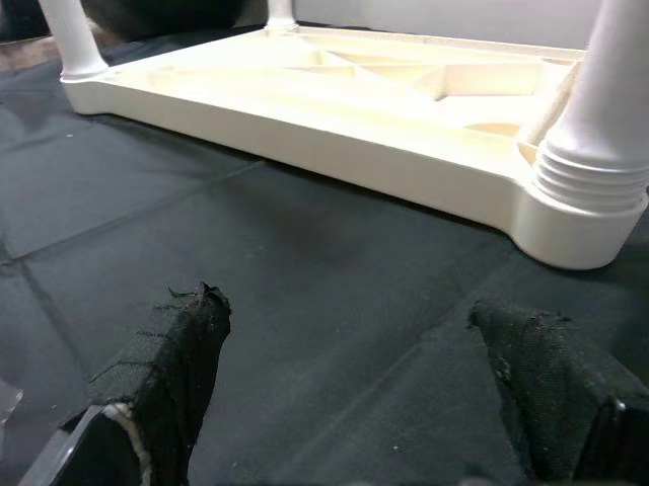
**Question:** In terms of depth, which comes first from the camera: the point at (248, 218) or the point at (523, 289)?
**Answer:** The point at (523, 289)

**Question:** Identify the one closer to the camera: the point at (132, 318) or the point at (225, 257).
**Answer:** The point at (132, 318)

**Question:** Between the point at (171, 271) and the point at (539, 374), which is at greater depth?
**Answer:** The point at (171, 271)

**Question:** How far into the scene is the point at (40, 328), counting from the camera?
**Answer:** Around 7.5 in

